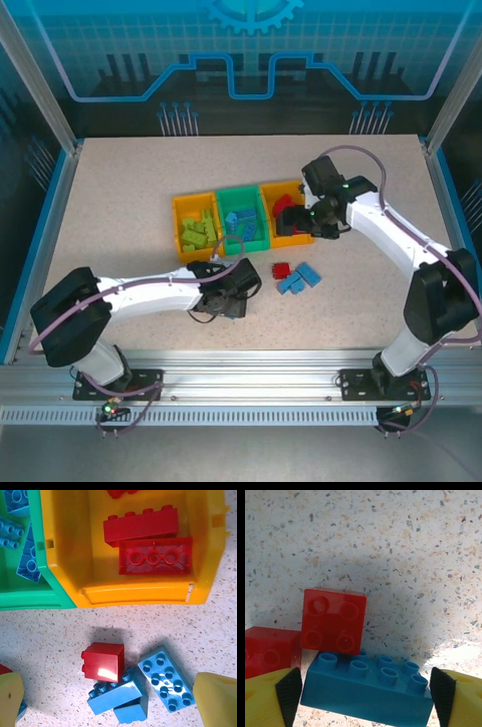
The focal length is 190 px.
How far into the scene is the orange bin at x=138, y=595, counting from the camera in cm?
17.2
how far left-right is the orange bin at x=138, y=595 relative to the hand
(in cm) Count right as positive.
2.8
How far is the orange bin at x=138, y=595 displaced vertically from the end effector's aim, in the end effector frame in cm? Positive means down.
-0.8
